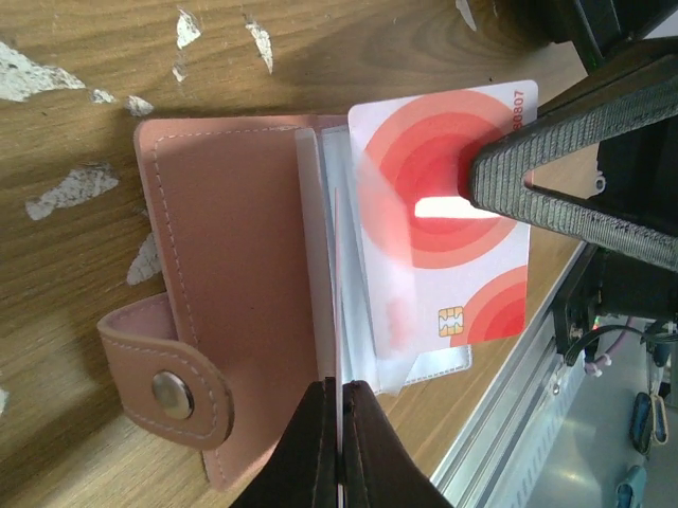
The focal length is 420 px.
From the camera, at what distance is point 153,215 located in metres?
0.098

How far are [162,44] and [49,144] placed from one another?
3.8cm

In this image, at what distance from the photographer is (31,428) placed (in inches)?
3.49

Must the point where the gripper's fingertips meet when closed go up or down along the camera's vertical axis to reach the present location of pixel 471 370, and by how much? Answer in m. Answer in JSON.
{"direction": "down", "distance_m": 0.031}

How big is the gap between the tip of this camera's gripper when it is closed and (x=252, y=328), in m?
0.038

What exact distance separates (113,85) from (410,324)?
109 mm

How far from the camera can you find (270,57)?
0.416 feet

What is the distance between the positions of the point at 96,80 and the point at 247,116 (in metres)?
0.036

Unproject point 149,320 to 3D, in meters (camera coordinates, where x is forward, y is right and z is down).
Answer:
(0.101, -0.046, 0.015)

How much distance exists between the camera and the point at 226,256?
0.369 ft

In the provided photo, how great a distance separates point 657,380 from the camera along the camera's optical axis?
83.9 centimetres

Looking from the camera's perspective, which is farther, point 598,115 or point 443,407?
point 443,407

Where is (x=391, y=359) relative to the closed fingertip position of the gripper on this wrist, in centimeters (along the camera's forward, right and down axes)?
(5.1, 1.8, 0.1)

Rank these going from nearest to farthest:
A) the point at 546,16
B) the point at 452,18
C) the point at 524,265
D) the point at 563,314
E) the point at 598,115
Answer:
the point at 598,115, the point at 524,265, the point at 452,18, the point at 546,16, the point at 563,314

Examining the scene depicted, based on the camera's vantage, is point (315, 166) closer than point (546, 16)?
Yes

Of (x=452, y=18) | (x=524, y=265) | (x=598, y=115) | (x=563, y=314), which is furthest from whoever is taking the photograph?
(x=563, y=314)

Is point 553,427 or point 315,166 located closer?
point 315,166

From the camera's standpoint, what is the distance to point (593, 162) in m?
0.402

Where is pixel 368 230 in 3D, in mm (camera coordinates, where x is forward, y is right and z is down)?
(126, 9, -9)

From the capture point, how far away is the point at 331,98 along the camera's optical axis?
5.74 inches

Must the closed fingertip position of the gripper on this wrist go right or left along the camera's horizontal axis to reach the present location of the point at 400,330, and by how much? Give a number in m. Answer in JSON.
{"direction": "right", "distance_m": 0.021}

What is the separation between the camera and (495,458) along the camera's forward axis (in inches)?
10.66

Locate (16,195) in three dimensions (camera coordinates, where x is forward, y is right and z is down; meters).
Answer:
(0.084, -0.066, -0.013)

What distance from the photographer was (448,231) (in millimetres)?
127

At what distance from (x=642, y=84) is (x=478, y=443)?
21.6cm

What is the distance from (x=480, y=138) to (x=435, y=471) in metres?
0.180

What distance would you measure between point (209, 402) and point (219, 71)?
0.088 meters
